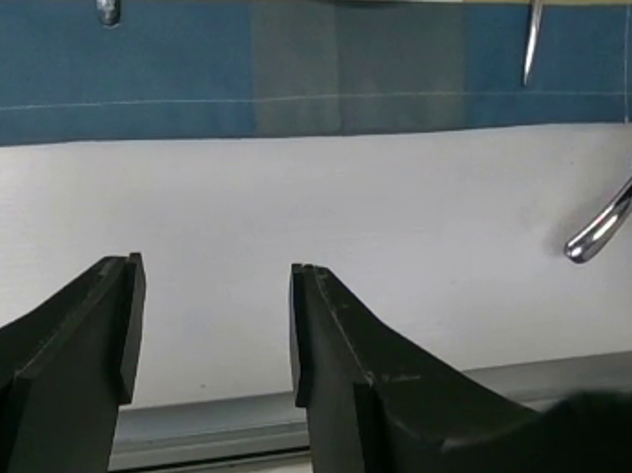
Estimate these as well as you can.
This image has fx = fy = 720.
Depth reading at pixel [379, 370]?
A: 0.090 m
B: 0.047 m
A
Which is closest to the camera between pixel [490, 290] and pixel [246, 150]?
A: pixel [490, 290]
B: pixel [246, 150]
B
How far does the camera sit from pixel [540, 319]?
A: 0.507 m
B: 0.342 m
A
Between pixel [35, 188] and pixel [77, 377], which is further from where the shot was taken?
A: pixel [35, 188]
B: pixel [77, 377]
A
camera to pixel [541, 110] distance pls
A: 0.899 m
B: 0.479 m
B
